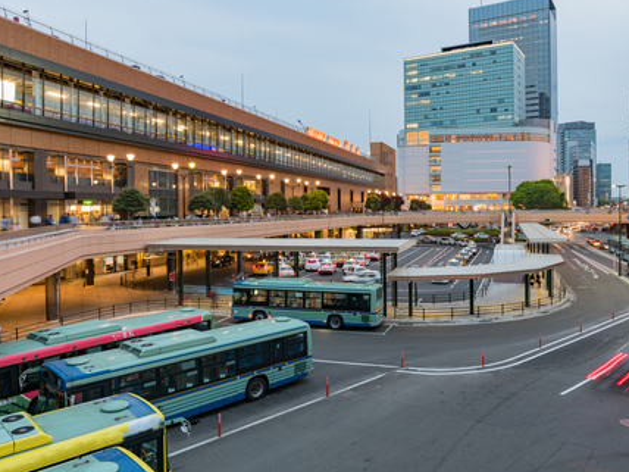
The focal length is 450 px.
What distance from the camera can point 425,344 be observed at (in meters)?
23.6

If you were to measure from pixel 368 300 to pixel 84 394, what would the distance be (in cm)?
1600

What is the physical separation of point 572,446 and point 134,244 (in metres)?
33.4

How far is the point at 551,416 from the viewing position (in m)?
14.5

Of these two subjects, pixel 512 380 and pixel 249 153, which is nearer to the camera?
pixel 512 380

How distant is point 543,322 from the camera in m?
27.2

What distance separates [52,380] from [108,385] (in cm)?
154

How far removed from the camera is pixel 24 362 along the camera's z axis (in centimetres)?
1659

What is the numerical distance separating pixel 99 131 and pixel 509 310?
40511 mm

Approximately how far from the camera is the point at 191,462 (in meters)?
13.4

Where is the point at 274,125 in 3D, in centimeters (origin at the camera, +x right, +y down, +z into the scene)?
(-668, -1938, 8002)

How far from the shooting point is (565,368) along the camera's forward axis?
18980 mm

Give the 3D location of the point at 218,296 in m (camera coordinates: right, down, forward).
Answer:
(-7.74, 4.93, 39.56)

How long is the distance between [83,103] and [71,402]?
132 ft

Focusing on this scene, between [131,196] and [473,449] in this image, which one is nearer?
[473,449]

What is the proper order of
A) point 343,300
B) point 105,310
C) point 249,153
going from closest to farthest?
point 343,300 < point 105,310 < point 249,153

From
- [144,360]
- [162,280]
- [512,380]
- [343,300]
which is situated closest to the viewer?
[144,360]

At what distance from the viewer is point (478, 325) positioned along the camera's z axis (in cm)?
2700

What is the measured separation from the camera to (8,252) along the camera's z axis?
63.1 ft

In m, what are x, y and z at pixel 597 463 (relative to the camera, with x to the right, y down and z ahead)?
(7.57, 6.09, 11.59)

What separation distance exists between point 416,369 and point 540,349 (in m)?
7.03

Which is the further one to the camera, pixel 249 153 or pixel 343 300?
pixel 249 153

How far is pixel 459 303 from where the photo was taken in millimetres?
33328
